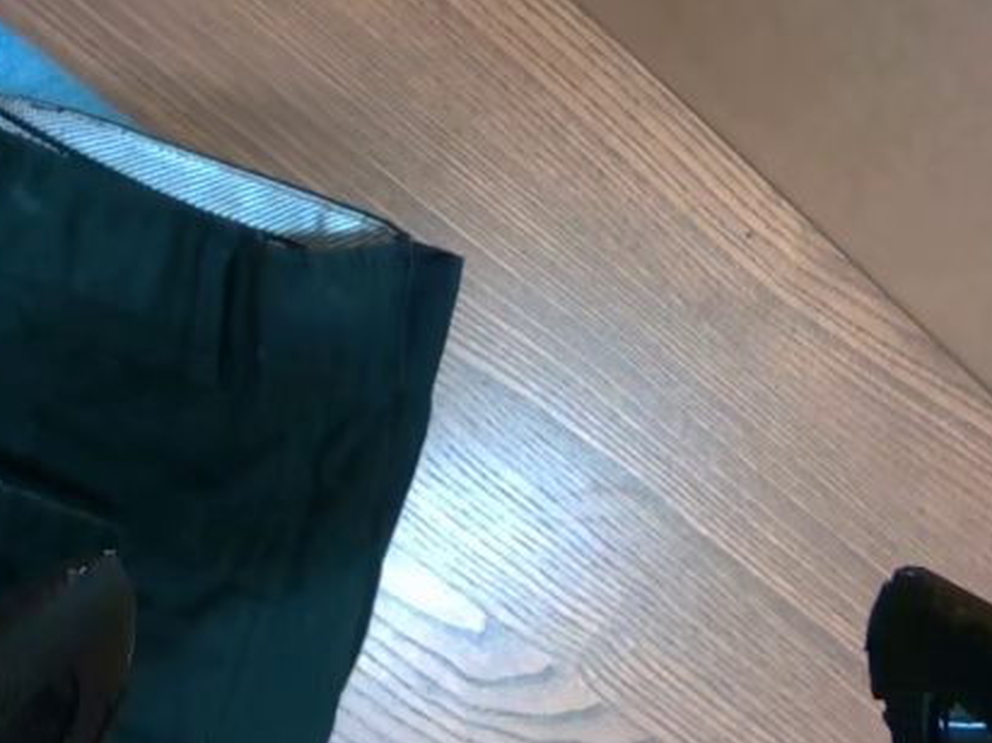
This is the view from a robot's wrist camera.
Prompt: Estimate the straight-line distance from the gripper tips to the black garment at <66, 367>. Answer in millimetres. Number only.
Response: 199

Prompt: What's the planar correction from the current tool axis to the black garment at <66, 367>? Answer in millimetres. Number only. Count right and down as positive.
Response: [-136, 47]

